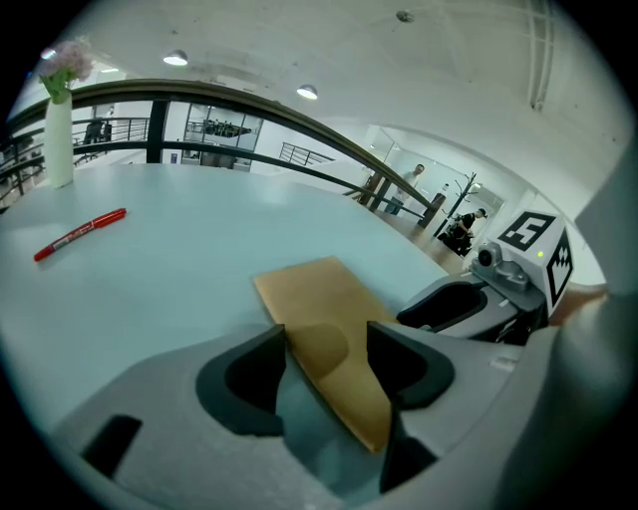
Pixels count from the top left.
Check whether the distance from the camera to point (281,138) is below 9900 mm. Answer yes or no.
yes

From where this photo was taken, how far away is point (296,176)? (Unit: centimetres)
Depth: 214.8 cm.

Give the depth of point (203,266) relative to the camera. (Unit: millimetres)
Close to 130 mm.

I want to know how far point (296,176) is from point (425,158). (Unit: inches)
168.1 in or so.

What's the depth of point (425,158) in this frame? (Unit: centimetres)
373.3 cm.

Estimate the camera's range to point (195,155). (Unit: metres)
4.628 m.

